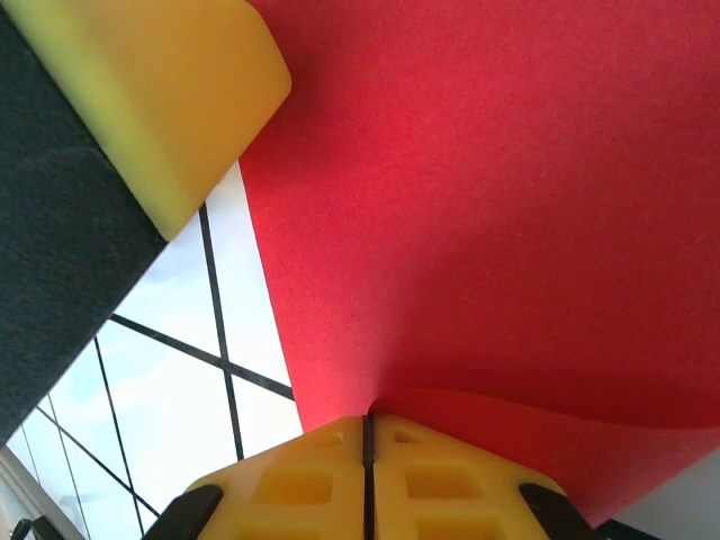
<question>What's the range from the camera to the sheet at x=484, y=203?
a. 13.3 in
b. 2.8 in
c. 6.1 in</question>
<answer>b</answer>
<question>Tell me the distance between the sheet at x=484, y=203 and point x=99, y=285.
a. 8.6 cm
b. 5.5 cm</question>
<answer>b</answer>
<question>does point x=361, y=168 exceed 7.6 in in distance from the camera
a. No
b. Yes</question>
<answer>a</answer>
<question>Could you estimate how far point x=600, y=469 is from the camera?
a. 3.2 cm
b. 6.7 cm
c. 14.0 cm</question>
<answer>b</answer>
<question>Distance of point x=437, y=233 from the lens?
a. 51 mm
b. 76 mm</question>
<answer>b</answer>
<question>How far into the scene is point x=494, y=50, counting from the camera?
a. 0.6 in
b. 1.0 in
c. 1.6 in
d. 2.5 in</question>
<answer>d</answer>
